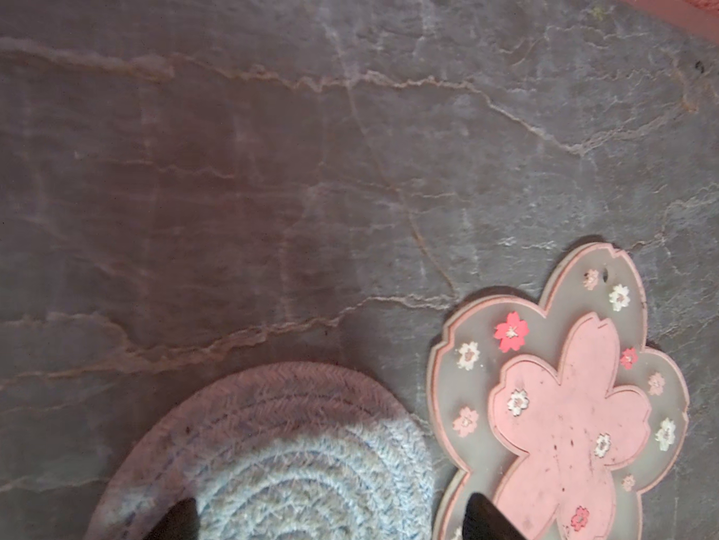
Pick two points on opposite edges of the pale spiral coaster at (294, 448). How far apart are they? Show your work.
Actual size ≈ 10.0 cm
Edge pixels: (103, 496), (432, 496)
Size in pixels = 432 - 103 = 329 px
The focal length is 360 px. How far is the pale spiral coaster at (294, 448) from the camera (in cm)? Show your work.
Distance from the camera = focal length * actual size / size in pixels = 360 * 10.0 / 329 = 10.9 cm
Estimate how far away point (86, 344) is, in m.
0.091
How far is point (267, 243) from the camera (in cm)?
10.6
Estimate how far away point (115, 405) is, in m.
0.094
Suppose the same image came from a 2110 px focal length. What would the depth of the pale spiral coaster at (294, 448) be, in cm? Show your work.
Distance from the camera = focal length * actual size / size in pixels = 2110 * 10.0 / 329 = 64.1 cm
